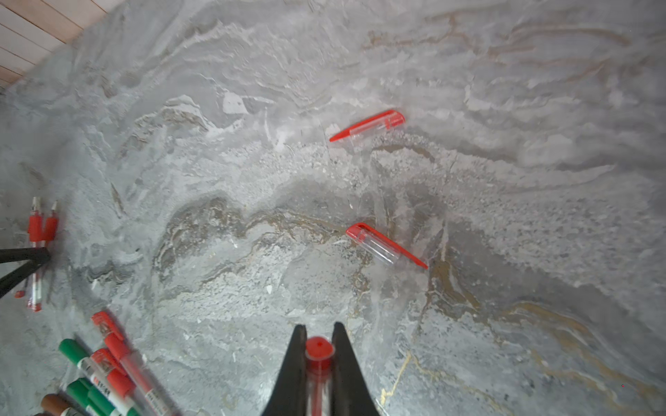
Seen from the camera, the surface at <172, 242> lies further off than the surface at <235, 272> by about 3.8 centimetres.
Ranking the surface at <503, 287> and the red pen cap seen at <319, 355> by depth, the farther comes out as the surface at <503, 287>.
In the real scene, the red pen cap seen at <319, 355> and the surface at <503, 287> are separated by 11.0 centimetres, point to point.
